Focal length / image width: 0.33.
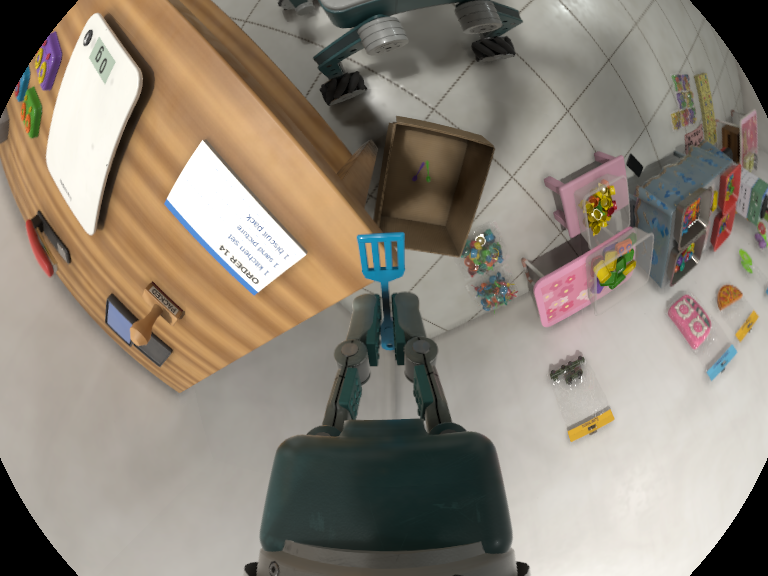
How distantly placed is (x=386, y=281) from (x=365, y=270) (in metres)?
0.011

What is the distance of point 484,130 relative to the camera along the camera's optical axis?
73.9 cm

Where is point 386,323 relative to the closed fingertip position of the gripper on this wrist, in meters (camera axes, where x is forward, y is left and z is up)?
(0.018, 0.000, -0.004)

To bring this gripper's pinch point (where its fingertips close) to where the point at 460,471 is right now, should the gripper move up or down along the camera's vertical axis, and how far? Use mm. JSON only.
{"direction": "down", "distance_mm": 25}

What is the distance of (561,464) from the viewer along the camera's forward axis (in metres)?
0.580

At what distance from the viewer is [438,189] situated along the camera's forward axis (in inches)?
34.97

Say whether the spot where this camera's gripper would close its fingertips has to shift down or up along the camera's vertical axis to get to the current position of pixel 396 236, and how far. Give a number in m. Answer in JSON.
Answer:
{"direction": "up", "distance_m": 0.036}

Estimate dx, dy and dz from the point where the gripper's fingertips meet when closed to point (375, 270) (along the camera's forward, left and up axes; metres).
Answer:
(-0.007, 0.005, 0.023)

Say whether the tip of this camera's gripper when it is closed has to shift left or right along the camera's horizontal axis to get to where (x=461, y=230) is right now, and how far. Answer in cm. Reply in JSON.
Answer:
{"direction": "right", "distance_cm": 25.6}

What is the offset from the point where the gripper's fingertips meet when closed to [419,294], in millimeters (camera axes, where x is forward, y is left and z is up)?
(1092, -170, -16)

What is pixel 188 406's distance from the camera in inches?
16.77

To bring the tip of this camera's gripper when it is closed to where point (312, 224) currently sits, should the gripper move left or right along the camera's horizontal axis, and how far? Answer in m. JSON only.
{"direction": "left", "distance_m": 0.056}

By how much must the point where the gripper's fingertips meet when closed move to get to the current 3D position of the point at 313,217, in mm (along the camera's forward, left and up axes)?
(60, 54, 68)

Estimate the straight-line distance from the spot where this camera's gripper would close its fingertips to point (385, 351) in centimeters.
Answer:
134.2

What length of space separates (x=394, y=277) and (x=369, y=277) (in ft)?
0.037

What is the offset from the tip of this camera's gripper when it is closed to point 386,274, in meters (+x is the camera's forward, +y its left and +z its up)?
(-0.005, 0.000, 0.021)

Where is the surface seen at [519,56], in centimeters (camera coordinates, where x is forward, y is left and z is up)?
(53.5, -48.2, 82.4)

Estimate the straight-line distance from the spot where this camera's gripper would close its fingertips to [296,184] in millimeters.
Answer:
118

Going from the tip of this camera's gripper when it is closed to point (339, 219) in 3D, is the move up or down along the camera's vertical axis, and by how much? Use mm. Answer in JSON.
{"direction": "up", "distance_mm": 66}

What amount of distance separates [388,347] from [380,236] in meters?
0.078
